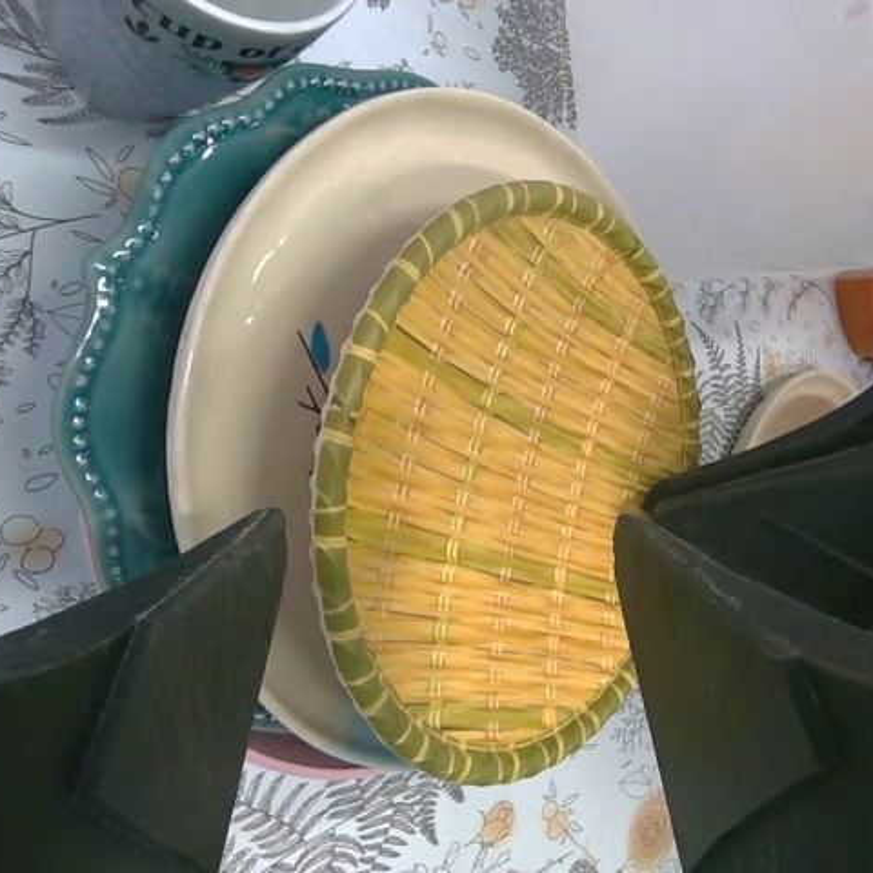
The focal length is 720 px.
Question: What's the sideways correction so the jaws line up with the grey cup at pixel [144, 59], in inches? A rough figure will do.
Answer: left by 3 in

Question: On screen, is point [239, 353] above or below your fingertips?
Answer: above

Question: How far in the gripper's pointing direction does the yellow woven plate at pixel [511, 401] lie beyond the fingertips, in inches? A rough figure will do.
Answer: 3 in

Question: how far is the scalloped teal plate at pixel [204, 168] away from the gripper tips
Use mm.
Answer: 108 mm

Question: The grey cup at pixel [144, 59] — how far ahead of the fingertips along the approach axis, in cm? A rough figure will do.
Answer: 9 cm

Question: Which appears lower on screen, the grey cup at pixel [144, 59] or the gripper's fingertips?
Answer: the gripper's fingertips

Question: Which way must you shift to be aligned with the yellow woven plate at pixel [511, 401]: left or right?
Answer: right

